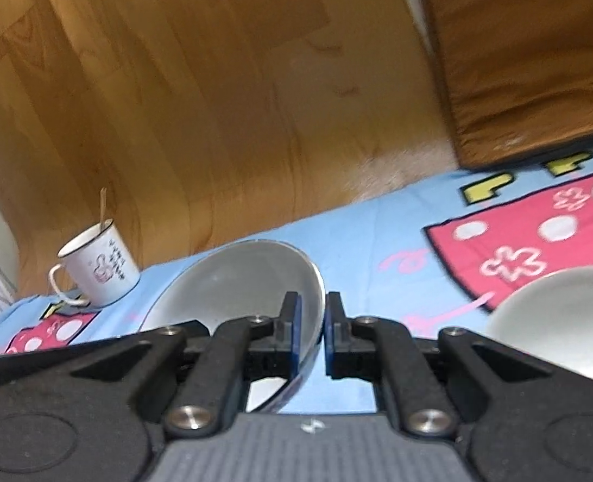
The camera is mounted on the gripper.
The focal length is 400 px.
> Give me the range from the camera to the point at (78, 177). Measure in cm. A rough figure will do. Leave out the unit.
56
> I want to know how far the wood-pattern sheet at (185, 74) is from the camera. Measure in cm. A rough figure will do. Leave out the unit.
46
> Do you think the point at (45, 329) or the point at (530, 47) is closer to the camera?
point at (530, 47)
